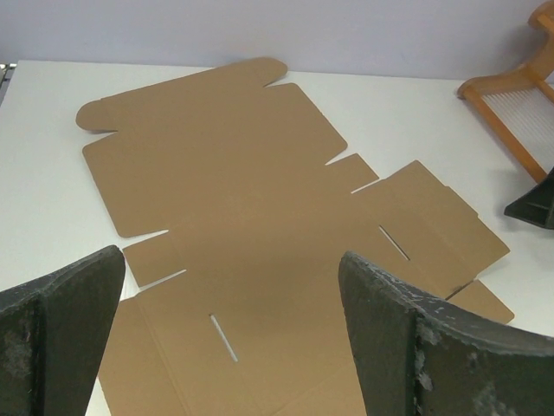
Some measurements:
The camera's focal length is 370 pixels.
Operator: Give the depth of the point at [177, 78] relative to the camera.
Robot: 24.0 inches
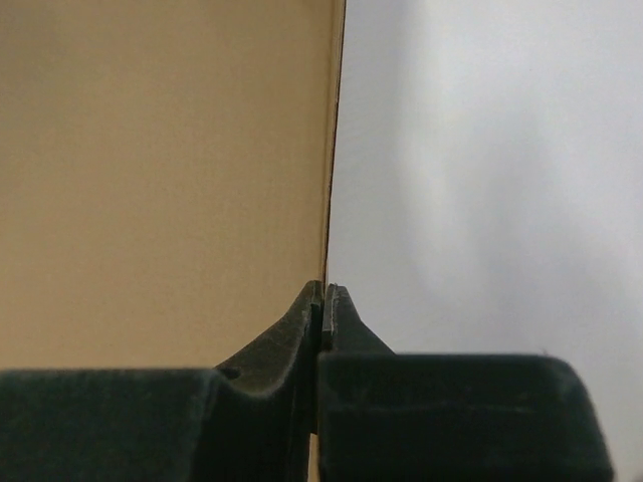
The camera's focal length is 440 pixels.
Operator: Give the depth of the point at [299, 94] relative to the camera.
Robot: 7.7 inches
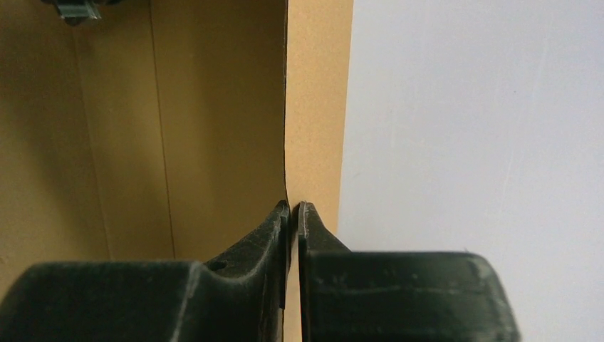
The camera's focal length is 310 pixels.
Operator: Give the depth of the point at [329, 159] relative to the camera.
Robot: 6.0 inches
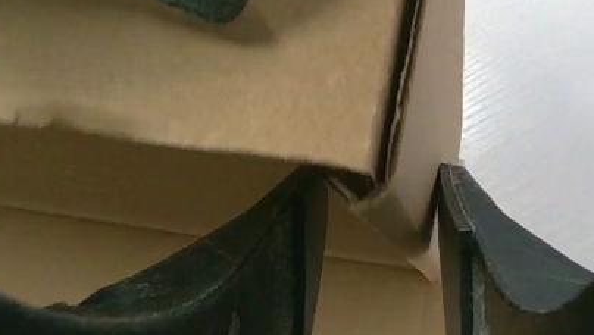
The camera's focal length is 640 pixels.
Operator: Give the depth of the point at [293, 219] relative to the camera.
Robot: 4.8 inches
